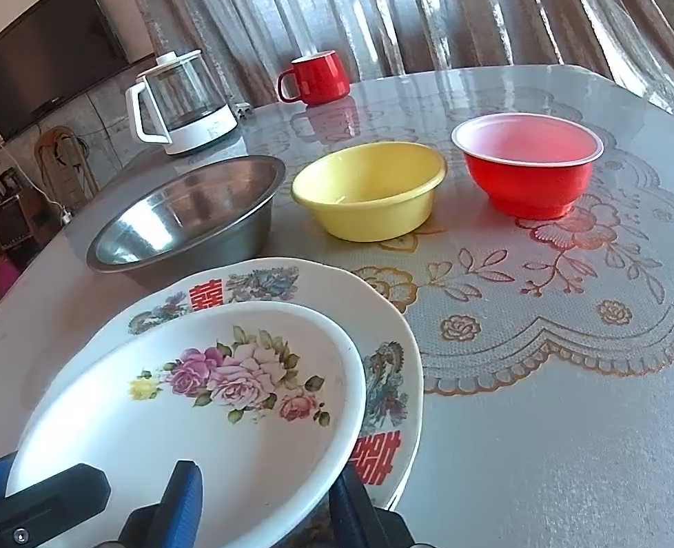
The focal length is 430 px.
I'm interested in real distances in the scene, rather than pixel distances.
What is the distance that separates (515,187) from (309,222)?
0.556 feet

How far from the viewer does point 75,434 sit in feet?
0.51

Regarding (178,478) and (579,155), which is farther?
(579,155)

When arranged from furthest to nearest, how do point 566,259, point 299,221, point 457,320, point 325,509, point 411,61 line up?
point 411,61 > point 299,221 > point 566,259 > point 457,320 > point 325,509

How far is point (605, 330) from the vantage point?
194 mm

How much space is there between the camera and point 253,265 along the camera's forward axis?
238mm

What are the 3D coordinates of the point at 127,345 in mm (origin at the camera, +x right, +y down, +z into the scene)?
(-102, 33, 188)

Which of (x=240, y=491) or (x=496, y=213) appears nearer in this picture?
(x=240, y=491)

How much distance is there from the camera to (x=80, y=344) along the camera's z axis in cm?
29.4

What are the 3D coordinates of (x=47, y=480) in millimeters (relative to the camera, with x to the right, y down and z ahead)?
(-90, 62, 98)

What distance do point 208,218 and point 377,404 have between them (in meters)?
0.27

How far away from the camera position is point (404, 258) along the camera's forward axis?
11.05 inches

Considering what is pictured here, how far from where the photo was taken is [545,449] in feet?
0.50

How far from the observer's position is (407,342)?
0.532 ft

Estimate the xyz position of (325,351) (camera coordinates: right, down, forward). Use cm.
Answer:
(-0.4, 2.8, 15.3)

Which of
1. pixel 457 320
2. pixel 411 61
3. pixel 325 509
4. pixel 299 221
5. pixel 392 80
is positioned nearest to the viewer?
pixel 325 509

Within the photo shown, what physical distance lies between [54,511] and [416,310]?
0.20 meters

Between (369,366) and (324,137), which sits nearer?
(369,366)

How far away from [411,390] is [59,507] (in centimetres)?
12.5

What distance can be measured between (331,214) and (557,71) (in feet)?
2.24

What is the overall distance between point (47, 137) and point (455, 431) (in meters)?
2.52

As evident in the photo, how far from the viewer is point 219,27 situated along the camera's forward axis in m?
1.65

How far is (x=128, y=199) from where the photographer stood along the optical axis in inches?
22.91
